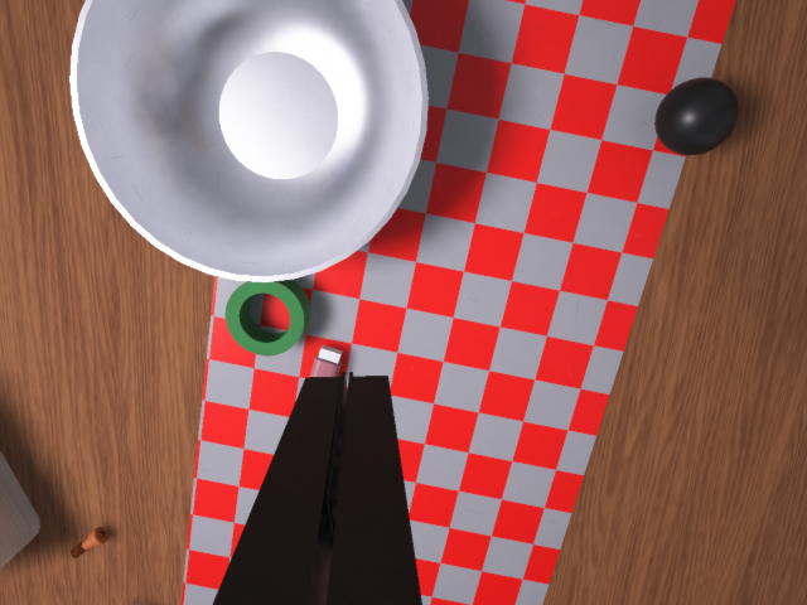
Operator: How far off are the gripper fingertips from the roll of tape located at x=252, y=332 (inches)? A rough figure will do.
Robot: 9 inches.
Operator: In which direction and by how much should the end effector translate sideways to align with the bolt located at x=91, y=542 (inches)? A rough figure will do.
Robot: 8 inches to the left.
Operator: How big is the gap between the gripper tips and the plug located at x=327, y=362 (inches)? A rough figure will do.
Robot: 9 inches.
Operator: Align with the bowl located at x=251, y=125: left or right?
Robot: Left.
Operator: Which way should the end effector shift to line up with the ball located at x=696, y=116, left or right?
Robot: Right.
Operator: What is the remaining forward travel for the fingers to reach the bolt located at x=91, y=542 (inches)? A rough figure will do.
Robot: 6 inches.
